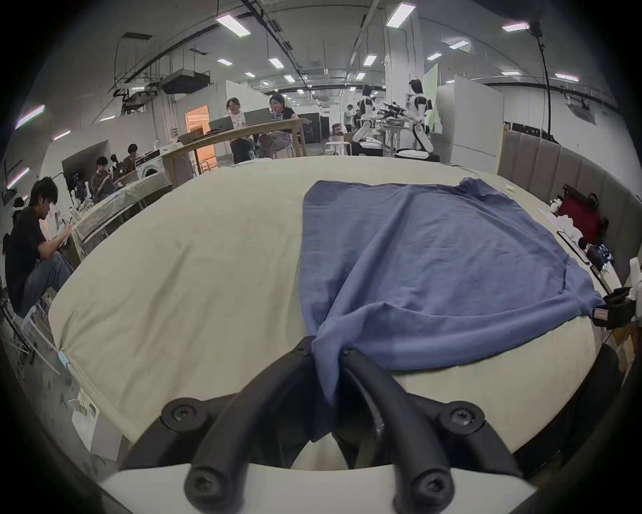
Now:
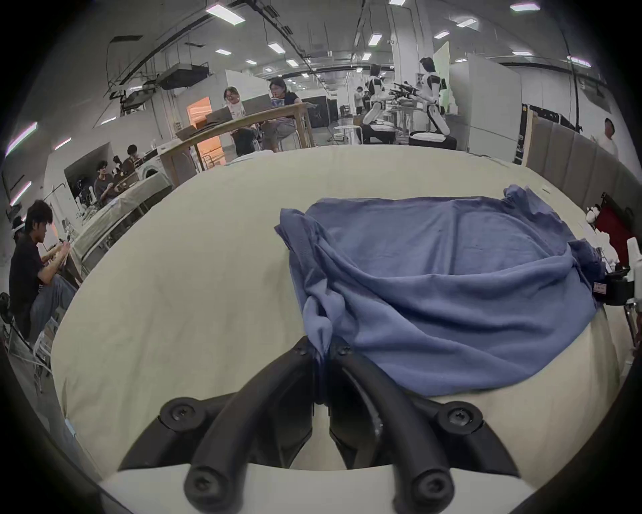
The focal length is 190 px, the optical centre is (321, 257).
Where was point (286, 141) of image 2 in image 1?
[280, 154]
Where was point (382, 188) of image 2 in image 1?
[364, 180]
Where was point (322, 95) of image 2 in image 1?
[315, 112]
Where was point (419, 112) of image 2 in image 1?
[405, 131]
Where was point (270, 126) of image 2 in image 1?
[267, 138]
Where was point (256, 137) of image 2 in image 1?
[253, 147]
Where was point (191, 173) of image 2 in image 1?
[189, 176]
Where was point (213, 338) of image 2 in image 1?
[250, 244]
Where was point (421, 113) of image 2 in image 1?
[407, 132]
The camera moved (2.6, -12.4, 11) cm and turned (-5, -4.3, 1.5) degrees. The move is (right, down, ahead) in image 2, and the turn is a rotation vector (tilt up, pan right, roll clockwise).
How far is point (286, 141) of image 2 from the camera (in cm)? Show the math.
Match in image 1: (280, 154)
Lens distortion: too large to triangulate
Depth ≈ 210.6 cm
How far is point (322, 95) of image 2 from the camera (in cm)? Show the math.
Match in image 1: (315, 112)
Lens distortion: too large to triangulate
Depth ≈ 571.8 cm
